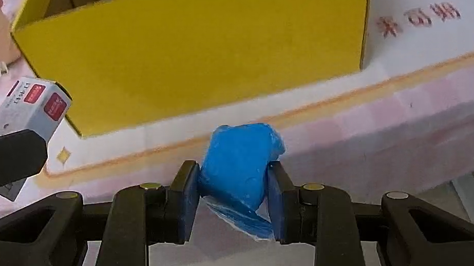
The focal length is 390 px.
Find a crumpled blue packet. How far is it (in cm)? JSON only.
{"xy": [240, 166], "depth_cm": 13.5}
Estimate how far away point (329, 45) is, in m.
0.278
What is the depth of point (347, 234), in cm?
7.3
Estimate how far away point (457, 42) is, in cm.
31.0
